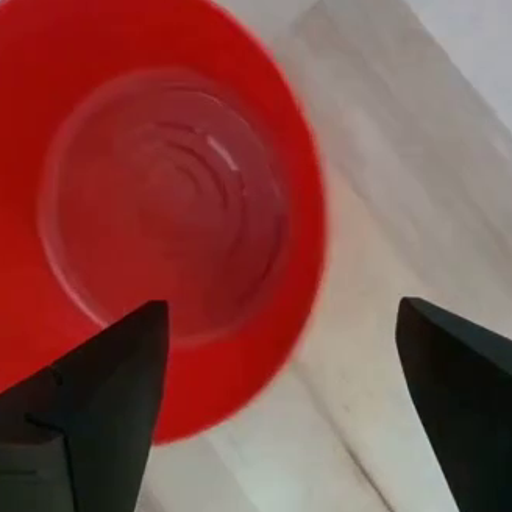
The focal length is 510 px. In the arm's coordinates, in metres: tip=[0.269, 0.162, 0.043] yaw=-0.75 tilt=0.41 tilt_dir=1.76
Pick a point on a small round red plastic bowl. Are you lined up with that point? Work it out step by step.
Small round red plastic bowl: pixel (97, 25)
Where the gripper would land: (303, 315)
Error right in the image ≈ -0.060 m
Error up in the image ≈ 0.071 m
Image right, in the arm's axes = (cos(yaw), sin(yaw)) = (cos(-0.75), sin(-0.75)) = (0.732, -0.682)
Image up, in the arm's axes = (-sin(yaw), cos(yaw)) = (0.682, 0.732)
Move = error right * image right + error up * image up = -0.060 * (0.732, -0.682) + 0.071 * (0.682, 0.732) = (0.005, 0.093) m
New position = tip + move = (0.269, 0.162) + (0.005, 0.093) = (0.274, 0.255) m
Length of the move = sqrt(0.005^2 + 0.093^2) = 0.093 m
Lined up (within 0.02 m)? 0.093 >= 0.02, so no
